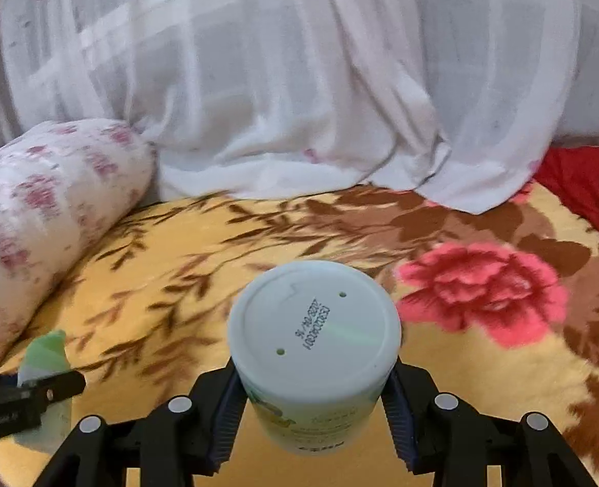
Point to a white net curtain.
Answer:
(312, 64)

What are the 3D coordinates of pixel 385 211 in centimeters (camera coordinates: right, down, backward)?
(13.5, -5.2, -48.6)

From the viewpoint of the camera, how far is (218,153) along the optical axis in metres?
0.641

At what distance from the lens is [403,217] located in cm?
46.0

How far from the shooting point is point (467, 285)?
307 mm

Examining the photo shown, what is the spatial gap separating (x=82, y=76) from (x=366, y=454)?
91.7 centimetres

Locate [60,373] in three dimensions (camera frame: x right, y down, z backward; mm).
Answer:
(-161, 82, -152)

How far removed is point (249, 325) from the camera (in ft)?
0.278

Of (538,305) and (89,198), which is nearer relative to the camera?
(538,305)

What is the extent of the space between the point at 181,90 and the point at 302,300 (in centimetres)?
64.7

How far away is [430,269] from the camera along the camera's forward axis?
343 millimetres

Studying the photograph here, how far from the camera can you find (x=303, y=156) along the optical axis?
591mm

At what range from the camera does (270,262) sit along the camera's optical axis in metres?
0.418

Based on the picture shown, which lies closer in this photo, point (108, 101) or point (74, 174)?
point (74, 174)

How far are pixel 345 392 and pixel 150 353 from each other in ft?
1.024

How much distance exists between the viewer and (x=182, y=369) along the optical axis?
0.937ft

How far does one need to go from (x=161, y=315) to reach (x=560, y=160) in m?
0.674

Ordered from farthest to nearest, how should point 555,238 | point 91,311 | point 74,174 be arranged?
1. point 74,174
2. point 91,311
3. point 555,238
